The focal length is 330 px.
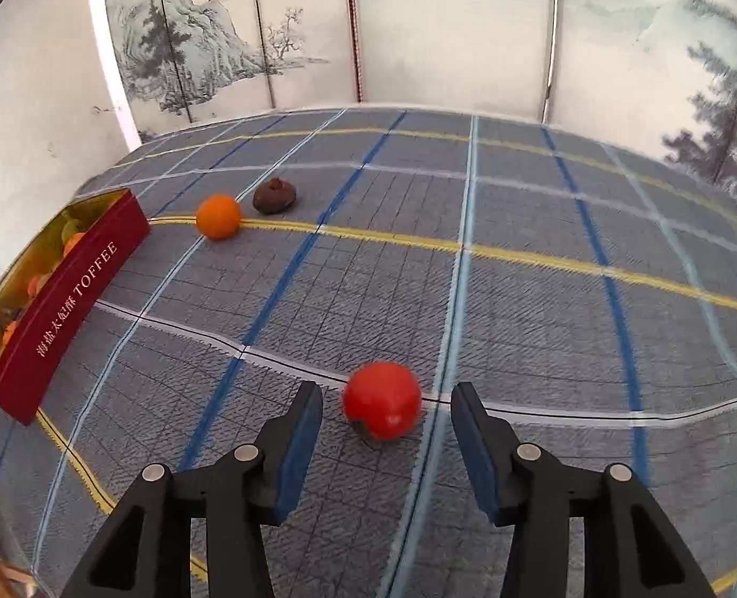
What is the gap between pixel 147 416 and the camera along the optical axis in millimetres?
142

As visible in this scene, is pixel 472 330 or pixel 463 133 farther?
pixel 463 133

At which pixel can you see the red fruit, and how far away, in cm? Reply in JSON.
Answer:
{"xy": [383, 400], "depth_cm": 10.8}

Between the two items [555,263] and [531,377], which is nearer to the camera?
[531,377]

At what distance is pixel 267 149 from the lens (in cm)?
37.6

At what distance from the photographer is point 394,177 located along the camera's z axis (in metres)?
0.285

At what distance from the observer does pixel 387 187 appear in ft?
0.896

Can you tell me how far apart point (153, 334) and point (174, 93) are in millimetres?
1562

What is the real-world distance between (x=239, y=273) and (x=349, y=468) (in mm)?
149

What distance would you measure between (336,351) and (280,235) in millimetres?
115

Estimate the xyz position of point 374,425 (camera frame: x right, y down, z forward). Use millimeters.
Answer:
(2, 44, 109)

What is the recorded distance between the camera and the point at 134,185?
389mm

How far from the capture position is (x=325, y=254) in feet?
0.710

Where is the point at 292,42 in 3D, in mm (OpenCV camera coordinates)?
(-260, -838, 804)

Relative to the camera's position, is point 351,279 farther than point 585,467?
Yes

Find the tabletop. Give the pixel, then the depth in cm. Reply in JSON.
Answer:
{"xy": [547, 317], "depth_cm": 16.5}

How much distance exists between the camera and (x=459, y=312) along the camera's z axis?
6.86 inches

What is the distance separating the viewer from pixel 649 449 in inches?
4.06

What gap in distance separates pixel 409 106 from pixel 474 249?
37.9cm
